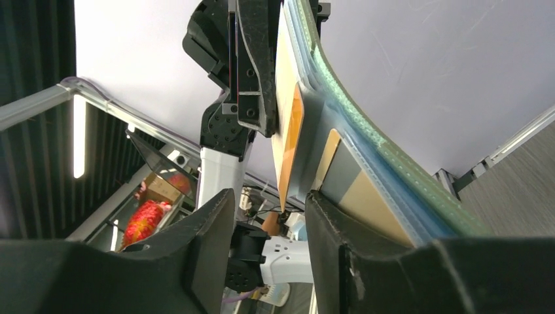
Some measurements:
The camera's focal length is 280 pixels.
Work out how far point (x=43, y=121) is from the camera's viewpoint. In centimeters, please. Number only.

237.1

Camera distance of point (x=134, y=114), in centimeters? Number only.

75.8

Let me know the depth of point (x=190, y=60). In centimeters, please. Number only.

63.5

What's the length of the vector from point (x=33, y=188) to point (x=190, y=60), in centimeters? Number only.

296.0

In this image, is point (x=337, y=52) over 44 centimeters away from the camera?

yes

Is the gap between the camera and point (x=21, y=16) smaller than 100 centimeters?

no

